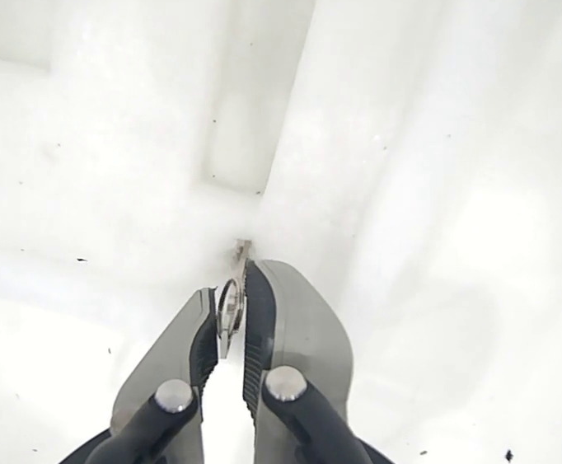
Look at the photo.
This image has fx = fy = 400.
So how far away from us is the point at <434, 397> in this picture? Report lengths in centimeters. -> 18.8 centimeters
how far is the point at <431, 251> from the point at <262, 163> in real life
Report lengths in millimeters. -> 77 millimeters
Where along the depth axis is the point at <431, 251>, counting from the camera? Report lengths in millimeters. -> 165 millimeters
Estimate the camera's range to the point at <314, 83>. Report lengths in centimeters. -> 14.9 centimeters
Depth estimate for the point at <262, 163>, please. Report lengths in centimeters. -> 16.4 centimeters
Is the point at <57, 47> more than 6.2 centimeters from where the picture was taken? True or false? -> True
